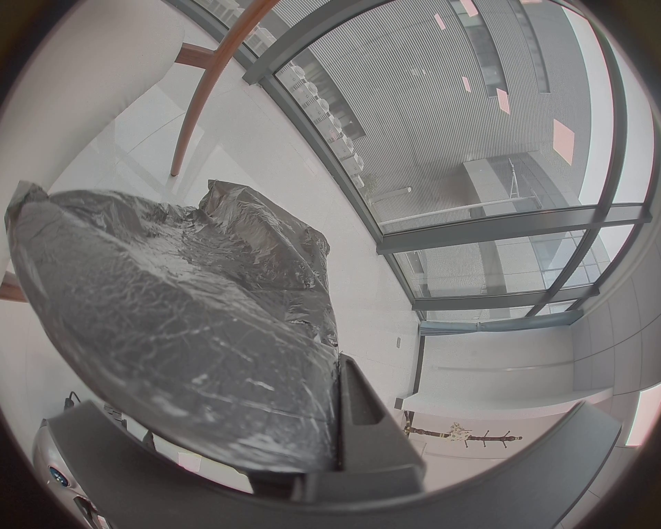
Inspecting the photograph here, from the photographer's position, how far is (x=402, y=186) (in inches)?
41.72

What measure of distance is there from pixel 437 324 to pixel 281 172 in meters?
3.276

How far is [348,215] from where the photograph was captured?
1.062 metres

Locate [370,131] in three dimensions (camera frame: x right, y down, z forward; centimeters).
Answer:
(20.9, -71.7, 80.5)

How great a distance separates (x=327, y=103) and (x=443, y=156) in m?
0.703

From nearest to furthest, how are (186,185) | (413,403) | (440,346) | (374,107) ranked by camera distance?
(186,185)
(374,107)
(413,403)
(440,346)

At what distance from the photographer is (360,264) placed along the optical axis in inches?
45.14

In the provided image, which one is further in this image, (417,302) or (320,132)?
(417,302)

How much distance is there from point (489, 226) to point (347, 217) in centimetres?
105.8

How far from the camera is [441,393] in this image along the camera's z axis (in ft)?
7.639

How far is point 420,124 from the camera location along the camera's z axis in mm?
716

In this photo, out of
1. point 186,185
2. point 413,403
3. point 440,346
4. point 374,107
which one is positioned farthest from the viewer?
point 440,346

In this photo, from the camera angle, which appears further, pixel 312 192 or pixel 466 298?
pixel 466 298

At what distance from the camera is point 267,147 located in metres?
0.605

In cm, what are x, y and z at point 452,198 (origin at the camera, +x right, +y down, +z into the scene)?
(82.9, -45.2, 102.9)

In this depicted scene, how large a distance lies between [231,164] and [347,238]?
2.342 ft

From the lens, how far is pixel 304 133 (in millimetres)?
757

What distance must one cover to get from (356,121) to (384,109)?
0.158 meters

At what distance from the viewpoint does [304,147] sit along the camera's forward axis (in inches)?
30.57

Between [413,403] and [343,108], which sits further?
[413,403]

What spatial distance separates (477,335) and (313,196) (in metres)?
3.508

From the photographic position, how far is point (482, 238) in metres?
1.034

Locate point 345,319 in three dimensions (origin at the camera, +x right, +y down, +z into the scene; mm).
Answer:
(80, 308, 975)
